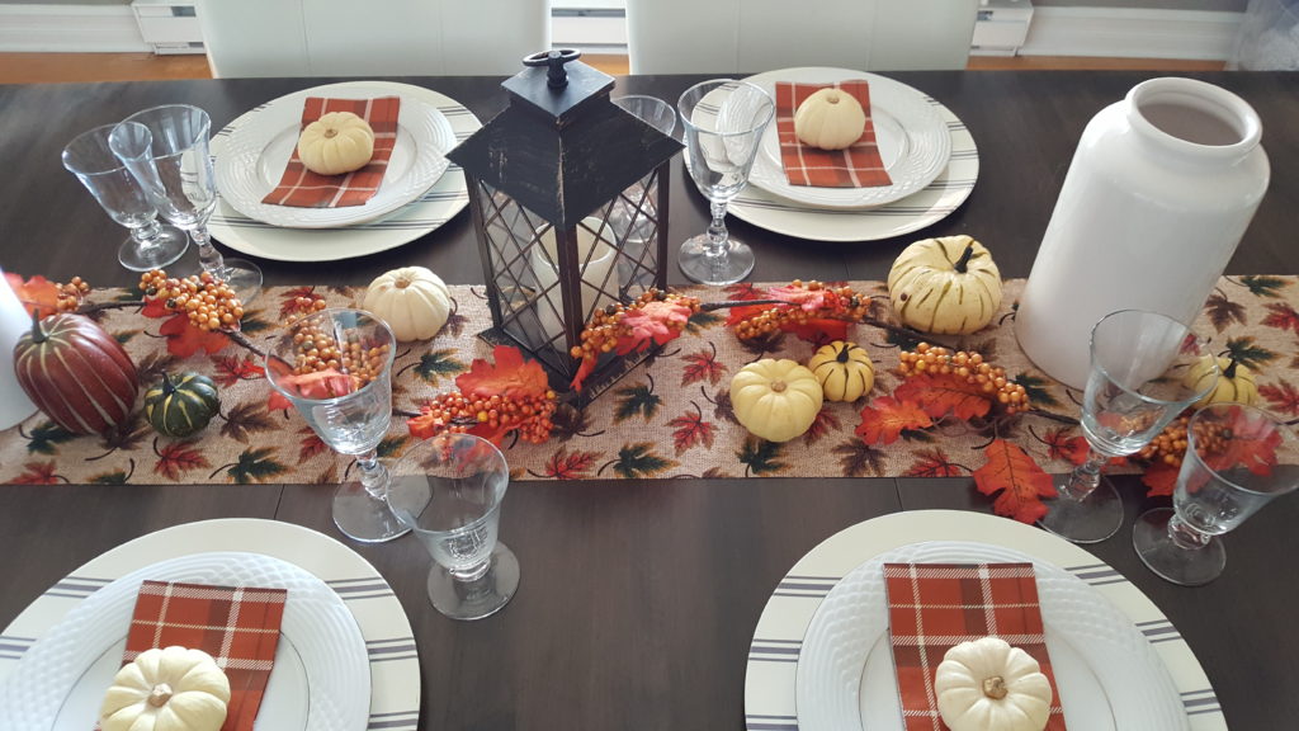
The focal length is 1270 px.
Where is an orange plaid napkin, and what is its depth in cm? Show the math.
Pixel: (345, 183)
Edge pixels: (293, 206), (398, 97)
Apparent span = √((398 − 293)² + (206 − 97)²) = 151 px
Actual span ≈ 16.0 cm
Distance from the camera = focal length × actual span ÷ apparent span = 1270 × 16.0 ÷ 151 = 134.6 cm
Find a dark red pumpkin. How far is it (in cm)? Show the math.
Pixel: (75, 373)
Edge pixels: (31, 331), (126, 418)
Apparent span = √((126 − 31)² + (418 − 331)²) = 129 px
Actual span ≈ 11.1 cm
Distance from the camera = focal length × actual span ÷ apparent span = 1270 × 11.1 ÷ 129 = 109.3 cm
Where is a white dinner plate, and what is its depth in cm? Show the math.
Pixel: (364, 231)
Edge pixels: (226, 245), (481, 125)
Apparent span = √((481 − 226)² + (245 − 125)²) = 282 px
Actual span ≈ 28.8 cm
Distance from the camera = focal length × actual span ÷ apparent span = 1270 × 28.8 ÷ 282 = 129.7 cm
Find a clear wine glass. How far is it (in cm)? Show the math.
Pixel: (344, 405)
Edge pixels: (321, 311), (378, 540)
Apparent span = √((378 − 321)² + (540 − 311)²) = 236 px
Actual span ≈ 19.5 cm
Distance from the camera = focal length × actual span ÷ apparent span = 1270 × 19.5 ÷ 236 = 104.9 cm
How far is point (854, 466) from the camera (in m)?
1.10
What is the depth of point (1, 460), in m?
1.10
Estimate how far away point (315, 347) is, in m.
1.06
